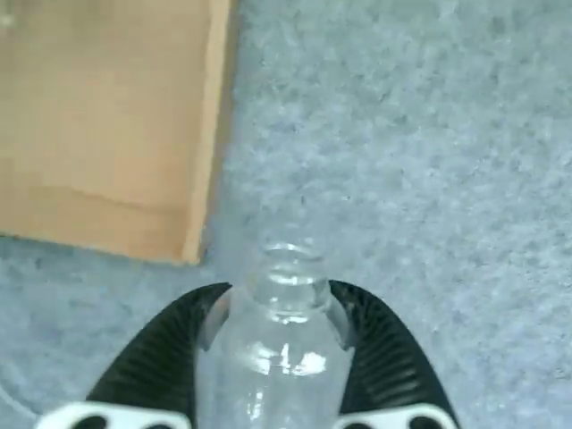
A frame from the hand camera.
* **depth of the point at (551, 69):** 0.166 meters.
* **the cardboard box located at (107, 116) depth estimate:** 0.173 meters.
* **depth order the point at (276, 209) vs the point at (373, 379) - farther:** The point at (276, 209).
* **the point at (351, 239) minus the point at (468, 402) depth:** -0.040 meters.
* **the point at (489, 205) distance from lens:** 0.188 meters.
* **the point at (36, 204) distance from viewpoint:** 0.170 meters.
